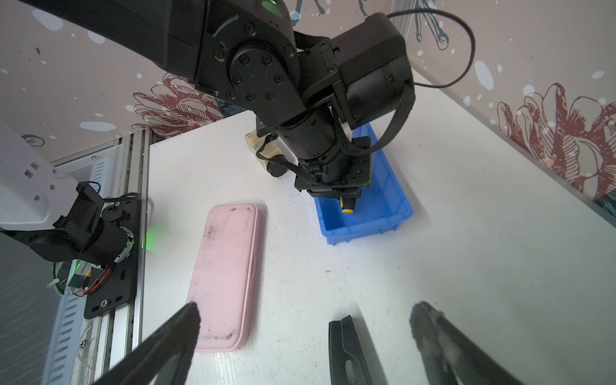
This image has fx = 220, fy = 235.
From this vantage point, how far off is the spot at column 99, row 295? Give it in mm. 342 mm
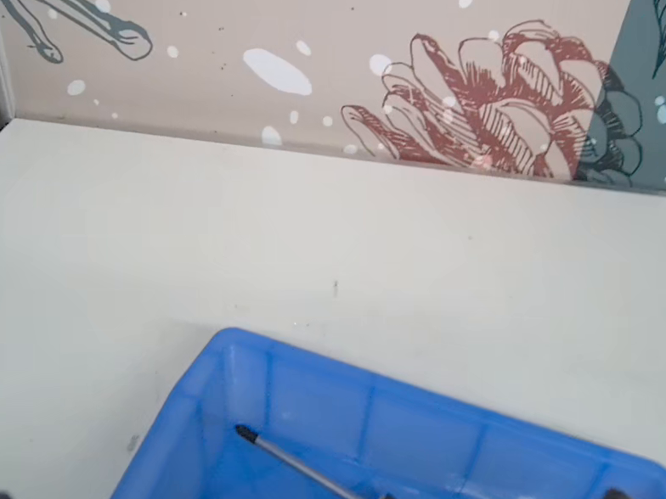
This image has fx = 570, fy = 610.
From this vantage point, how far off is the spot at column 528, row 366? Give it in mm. 351 mm
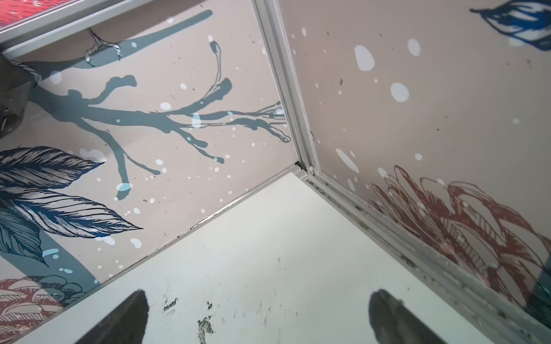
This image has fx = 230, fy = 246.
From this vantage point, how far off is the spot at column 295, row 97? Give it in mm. 510 mm
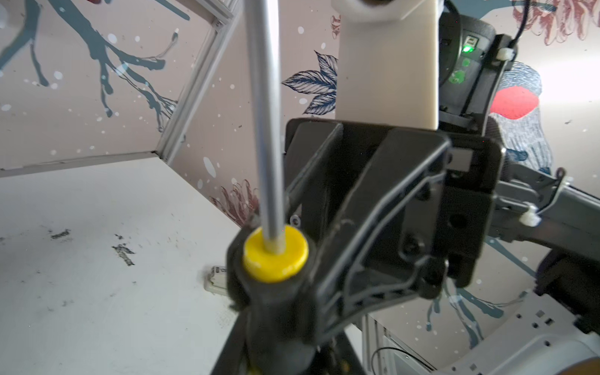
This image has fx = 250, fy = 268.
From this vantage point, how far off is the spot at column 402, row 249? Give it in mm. 105 mm
